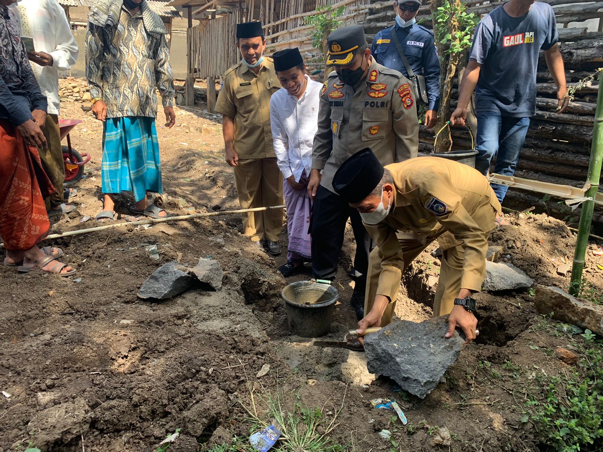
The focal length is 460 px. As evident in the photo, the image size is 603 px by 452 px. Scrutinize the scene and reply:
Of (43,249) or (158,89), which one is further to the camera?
(158,89)

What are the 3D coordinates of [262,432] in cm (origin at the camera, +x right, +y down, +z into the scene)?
(-19, 102, 224)

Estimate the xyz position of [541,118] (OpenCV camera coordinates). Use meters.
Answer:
(2.79, -1.24, 5.29)

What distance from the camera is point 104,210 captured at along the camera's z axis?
4.86 meters

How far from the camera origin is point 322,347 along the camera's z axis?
3195mm

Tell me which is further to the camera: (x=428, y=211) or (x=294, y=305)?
(x=294, y=305)

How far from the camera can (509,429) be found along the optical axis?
2.35 metres

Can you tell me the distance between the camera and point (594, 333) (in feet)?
9.58

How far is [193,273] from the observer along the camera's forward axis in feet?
11.6

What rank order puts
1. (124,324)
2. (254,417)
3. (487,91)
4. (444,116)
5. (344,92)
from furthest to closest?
(444,116) > (487,91) > (344,92) > (124,324) > (254,417)

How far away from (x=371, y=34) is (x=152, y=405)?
6801 millimetres

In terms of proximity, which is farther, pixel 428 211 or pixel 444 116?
pixel 444 116

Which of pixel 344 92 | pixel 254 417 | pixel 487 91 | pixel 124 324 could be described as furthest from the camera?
pixel 487 91

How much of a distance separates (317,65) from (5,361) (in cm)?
774

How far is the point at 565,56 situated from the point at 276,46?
24.5 feet

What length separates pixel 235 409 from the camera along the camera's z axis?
7.88 feet

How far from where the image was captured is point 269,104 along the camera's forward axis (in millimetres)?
4699

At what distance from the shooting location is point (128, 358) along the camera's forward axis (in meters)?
2.72

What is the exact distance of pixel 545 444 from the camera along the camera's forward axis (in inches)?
94.0

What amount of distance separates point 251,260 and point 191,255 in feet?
1.85

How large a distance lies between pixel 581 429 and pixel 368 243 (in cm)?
195

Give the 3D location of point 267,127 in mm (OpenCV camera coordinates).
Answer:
(-355, -1029, 4738)

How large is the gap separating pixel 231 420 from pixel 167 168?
21.0 ft
